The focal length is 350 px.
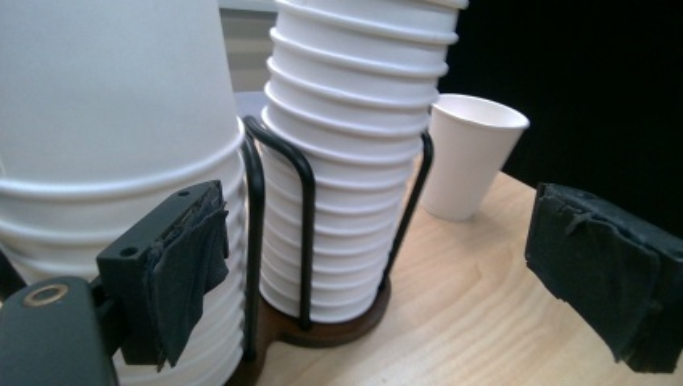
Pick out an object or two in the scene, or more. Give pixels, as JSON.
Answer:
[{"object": "wire holder", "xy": [282, 209]}]

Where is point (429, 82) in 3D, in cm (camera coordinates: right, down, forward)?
(3.9, -4.9, 15.6)

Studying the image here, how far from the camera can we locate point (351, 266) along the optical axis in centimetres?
19.9

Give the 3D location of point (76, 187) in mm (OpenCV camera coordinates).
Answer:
(-71, -2, 93)

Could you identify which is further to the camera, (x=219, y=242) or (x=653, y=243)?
(x=219, y=242)

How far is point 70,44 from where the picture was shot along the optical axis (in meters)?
0.082

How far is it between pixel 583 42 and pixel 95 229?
47.21 inches

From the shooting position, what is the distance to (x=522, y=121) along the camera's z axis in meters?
0.321

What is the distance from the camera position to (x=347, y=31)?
0.135 metres

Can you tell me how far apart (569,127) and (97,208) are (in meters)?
1.210

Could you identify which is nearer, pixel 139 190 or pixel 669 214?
pixel 139 190

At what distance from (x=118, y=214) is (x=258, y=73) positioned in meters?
1.687

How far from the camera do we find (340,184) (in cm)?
16.4

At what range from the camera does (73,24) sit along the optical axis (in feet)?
0.264

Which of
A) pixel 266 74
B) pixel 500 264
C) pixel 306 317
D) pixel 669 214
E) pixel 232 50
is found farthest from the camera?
pixel 266 74

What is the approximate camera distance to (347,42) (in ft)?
0.448

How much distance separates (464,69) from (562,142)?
42.2cm

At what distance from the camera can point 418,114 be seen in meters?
0.162
